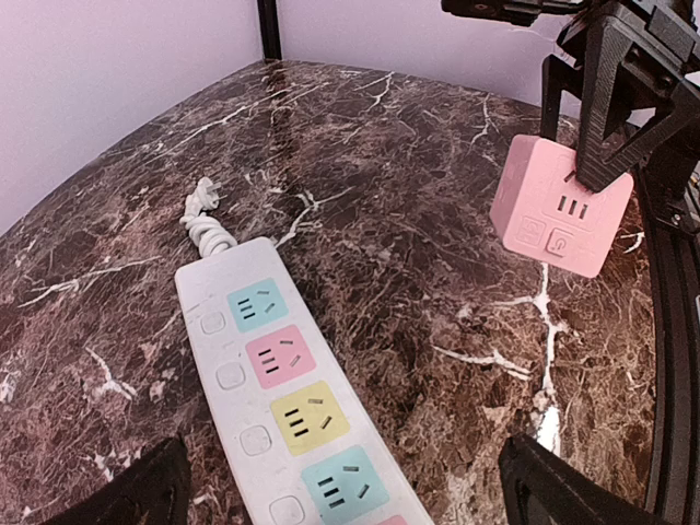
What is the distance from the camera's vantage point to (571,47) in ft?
0.535

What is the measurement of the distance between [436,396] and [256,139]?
0.370m

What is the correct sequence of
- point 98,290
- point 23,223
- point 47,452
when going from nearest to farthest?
point 47,452, point 98,290, point 23,223

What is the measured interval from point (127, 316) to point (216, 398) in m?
0.132

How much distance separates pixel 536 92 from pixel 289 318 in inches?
24.15

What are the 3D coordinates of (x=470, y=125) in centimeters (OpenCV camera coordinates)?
(17.3, -18.5, 45.8)

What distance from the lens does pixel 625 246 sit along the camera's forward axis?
300 mm

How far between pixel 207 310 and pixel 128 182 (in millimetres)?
276

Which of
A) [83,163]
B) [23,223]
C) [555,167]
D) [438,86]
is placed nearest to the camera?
[555,167]

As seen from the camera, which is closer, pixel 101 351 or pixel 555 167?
pixel 555 167

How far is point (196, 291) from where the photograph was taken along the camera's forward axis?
24.5 cm

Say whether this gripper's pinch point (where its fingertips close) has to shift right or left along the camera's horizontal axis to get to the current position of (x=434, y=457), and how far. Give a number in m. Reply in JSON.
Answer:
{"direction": "right", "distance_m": 0.052}

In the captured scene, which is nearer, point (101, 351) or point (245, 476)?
point (245, 476)

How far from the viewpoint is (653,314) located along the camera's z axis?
0.245 metres

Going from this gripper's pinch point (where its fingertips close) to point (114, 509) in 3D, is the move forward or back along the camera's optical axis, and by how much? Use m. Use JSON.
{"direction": "back", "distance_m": 0.039}

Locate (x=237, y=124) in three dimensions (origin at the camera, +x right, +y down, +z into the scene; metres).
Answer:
(-0.143, -0.194, 0.484)

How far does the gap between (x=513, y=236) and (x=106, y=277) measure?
327 mm

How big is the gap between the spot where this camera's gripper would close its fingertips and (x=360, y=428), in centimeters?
9.4

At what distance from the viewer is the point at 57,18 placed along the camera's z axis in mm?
334

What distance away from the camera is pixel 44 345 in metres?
0.248

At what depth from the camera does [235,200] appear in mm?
362

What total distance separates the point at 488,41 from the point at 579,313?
1.728 ft

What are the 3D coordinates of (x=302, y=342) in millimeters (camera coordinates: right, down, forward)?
(-23, 46, 217)

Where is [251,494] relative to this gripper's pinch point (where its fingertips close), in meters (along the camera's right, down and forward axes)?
(-0.047, 0.060, 0.065)

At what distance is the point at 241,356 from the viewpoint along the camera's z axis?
0.695 feet

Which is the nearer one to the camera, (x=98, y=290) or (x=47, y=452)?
(x=47, y=452)

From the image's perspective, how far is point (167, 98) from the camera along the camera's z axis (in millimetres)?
573
